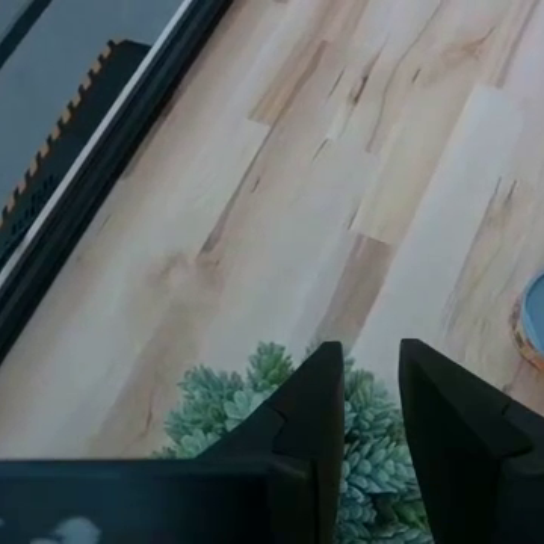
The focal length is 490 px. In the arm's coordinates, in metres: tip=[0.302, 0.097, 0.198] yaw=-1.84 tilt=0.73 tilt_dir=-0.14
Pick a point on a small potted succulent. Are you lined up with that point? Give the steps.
Small potted succulent: pixel (375, 455)
Going straight down, the gripper lands at: (379, 411)
Error right in the picture ≈ -0.002 m
Error up in the picture ≈ -0.017 m
Picture right, in the arm's axes = (cos(yaw), sin(yaw)) = (cos(-1.84), sin(-1.84)) = (-0.266, -0.964)
Picture up, in the arm's axes = (-sin(yaw), cos(yaw)) = (0.964, -0.266)
Move = error right · picture right + error up · picture up = -0.002 · (-0.266, -0.964) + (-0.017) · (0.964, -0.266) = (-0.016, 0.006) m
New position = tip + move = (0.302, 0.097) + (-0.016, 0.006) = (0.286, 0.103) m
Distance to move = √((-0.016)² + 0.006²) = 0.017 m
Lined up (within 0.02 m)? 0.017 < 0.02, so yes
